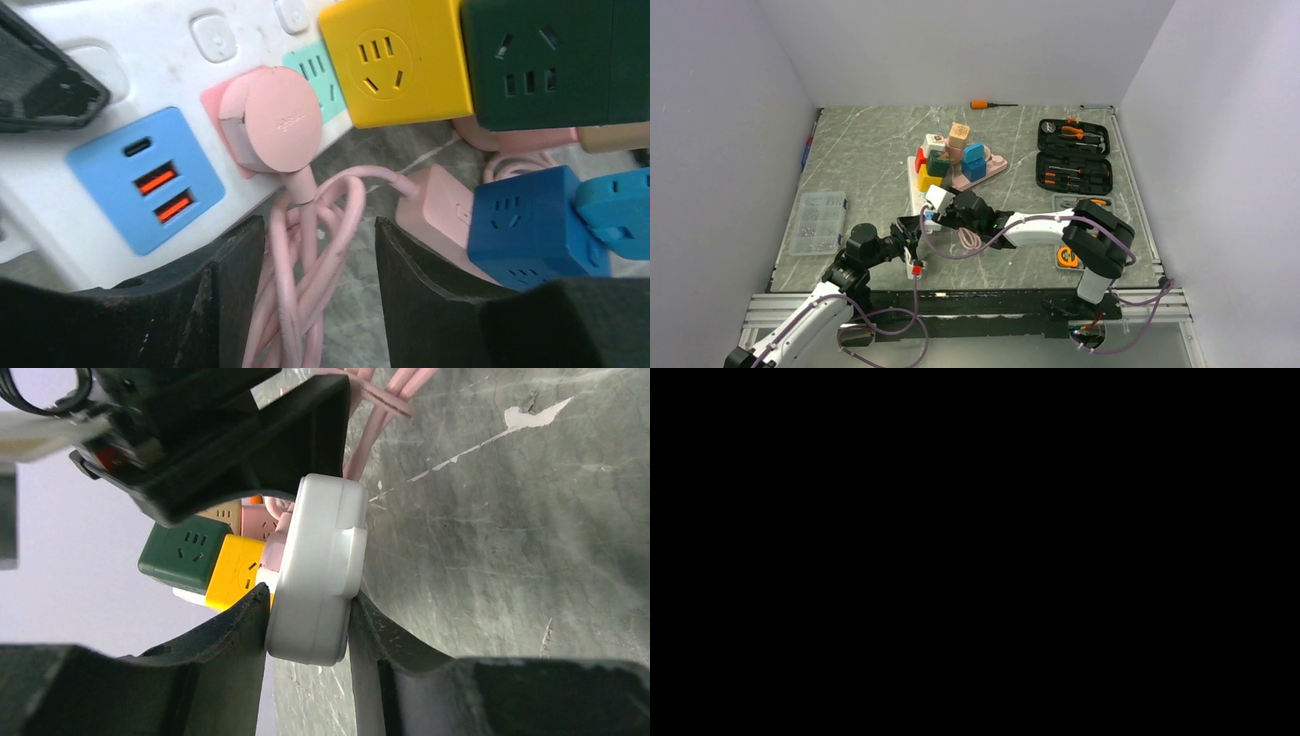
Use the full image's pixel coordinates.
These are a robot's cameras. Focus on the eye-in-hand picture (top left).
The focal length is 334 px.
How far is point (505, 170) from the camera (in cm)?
30.6
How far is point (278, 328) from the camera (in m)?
0.141
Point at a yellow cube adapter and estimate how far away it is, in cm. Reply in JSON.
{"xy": [391, 57], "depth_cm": 13.9}
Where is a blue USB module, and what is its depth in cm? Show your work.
Position in the image: (145, 180)
Edges: (117, 128), (185, 226)
Apparent size = sqrt((185 - 117)**2 + (226 - 128)**2) = 119 px
Actual size ~ 3.5 cm
Depth = focal length * actual size / apparent size = 334 * 3.5 / 119 = 9.8 cm
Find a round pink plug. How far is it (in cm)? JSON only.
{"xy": [270, 118], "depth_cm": 11.2}
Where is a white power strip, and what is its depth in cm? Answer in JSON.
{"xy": [153, 46], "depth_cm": 10.1}
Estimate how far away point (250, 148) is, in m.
0.110
